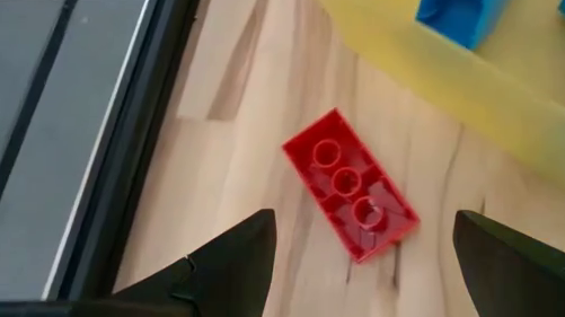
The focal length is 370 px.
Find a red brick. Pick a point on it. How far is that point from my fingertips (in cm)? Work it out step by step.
Where the fingertips would meet: at (370, 228), depth: about 11.0 cm
Red brick: at (351, 184), depth: about 15.5 cm
Forward = object depth - fingertip depth = 15.5 - 11.0 = 4.5 cm
Right of the fingertips: about -0.4 cm
Down from the fingertips: about -1.1 cm
Straight-line distance = sqrt(forward^2 + right^2 + down^2) = sqrt(4.5^2 + (-0.4)^2 + (-1.1)^2) = 4.6 cm
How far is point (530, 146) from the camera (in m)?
0.14
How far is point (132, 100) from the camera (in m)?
0.21
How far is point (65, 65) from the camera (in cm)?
134.1
